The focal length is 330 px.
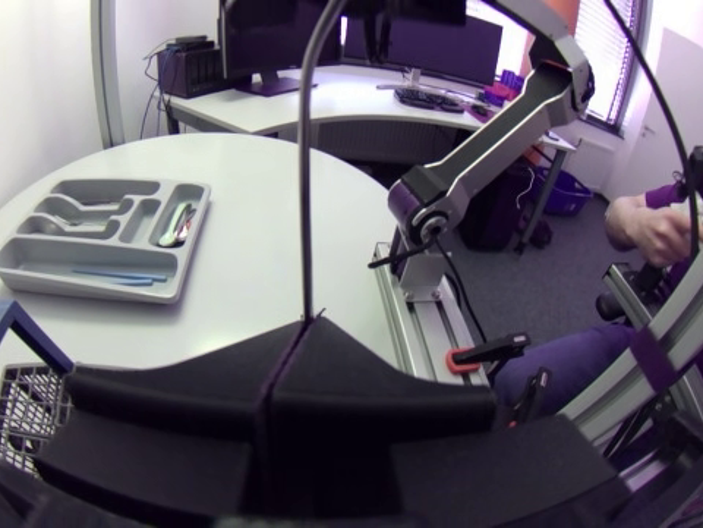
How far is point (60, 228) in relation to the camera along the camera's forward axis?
1.339 feet

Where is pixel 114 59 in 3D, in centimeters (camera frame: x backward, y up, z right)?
(-59.0, 54.0, -62.2)

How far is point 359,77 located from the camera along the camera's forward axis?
5.664 feet

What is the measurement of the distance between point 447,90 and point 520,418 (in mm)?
2055

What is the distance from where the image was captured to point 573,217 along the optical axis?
236.6 cm

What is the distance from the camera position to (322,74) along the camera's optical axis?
167.4cm

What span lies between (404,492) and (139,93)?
1741 mm

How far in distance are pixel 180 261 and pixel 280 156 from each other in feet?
1.45

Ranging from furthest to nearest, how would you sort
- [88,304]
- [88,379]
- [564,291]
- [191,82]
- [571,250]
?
[571,250] → [564,291] → [191,82] → [88,304] → [88,379]

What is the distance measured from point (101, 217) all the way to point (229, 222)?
25.2cm

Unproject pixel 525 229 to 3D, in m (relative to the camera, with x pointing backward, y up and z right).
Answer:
(-1.828, 0.191, 1.066)

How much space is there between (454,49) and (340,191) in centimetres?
142.9

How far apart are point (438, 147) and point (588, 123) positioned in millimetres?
1780

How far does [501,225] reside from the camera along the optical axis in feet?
5.64

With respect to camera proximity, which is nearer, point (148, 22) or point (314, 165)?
point (314, 165)

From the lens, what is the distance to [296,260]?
19.56 inches

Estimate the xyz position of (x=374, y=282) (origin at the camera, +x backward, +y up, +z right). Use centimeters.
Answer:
(-48.7, -2.7, 3.3)

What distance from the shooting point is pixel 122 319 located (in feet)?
1.17

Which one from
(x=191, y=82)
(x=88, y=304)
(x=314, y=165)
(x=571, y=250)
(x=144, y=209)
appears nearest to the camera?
(x=88, y=304)

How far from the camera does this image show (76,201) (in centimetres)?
50.2

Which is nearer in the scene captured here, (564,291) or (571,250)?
(564,291)

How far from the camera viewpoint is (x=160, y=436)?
0.04m

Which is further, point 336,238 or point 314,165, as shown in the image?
point 314,165
